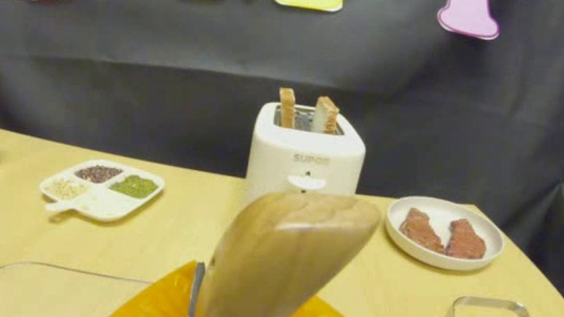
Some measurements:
- the surface at <487, 90> observed depth: 669 millimeters
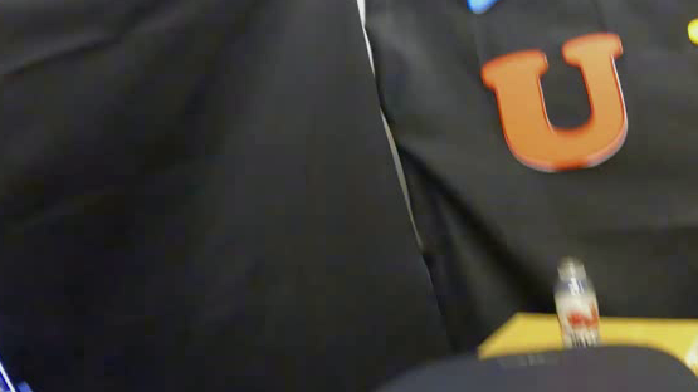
- the surface at <166, 136> observed depth: 786 millimeters
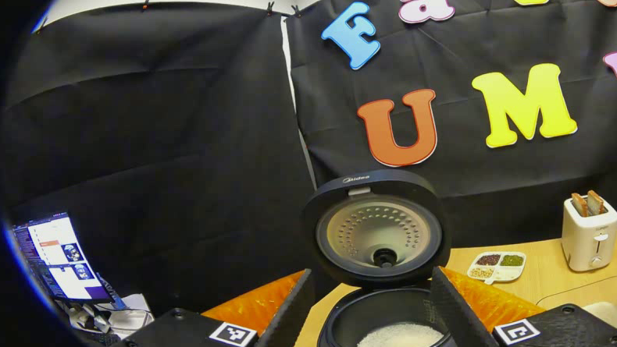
- the surface at <540, 267> observed depth: 361 millimeters
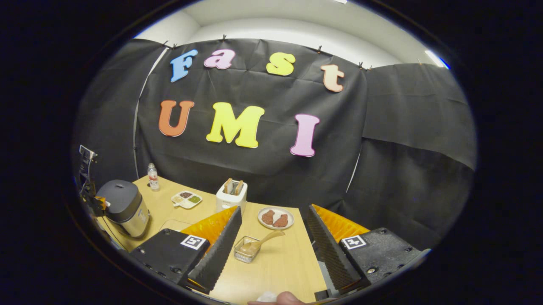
- the surface at <168, 167> observed depth: 805 millimeters
